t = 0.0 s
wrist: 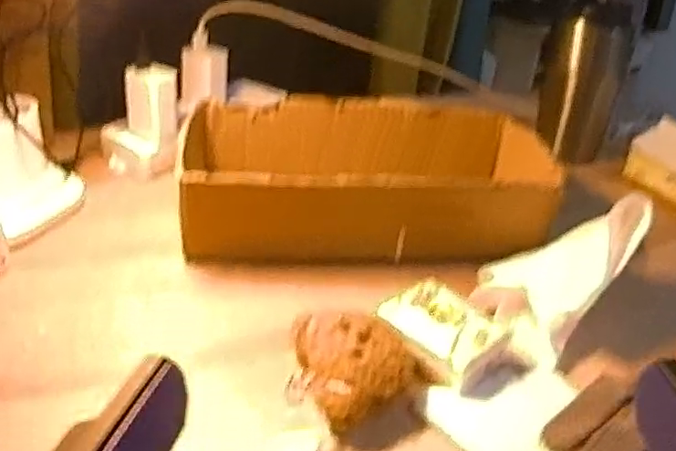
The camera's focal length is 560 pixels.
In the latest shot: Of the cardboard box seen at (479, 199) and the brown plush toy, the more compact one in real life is the brown plush toy.
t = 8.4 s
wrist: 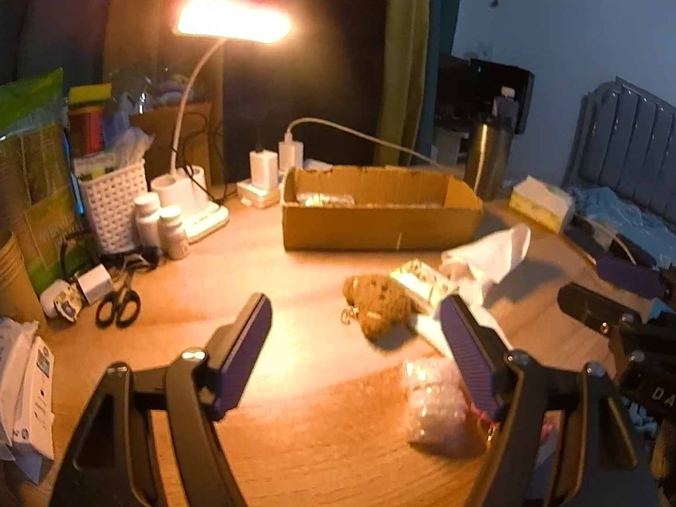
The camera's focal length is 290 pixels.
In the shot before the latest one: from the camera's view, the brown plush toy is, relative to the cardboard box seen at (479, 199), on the left.
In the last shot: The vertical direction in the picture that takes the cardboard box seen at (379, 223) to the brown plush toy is down.
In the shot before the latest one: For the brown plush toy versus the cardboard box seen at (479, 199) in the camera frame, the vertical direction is down.
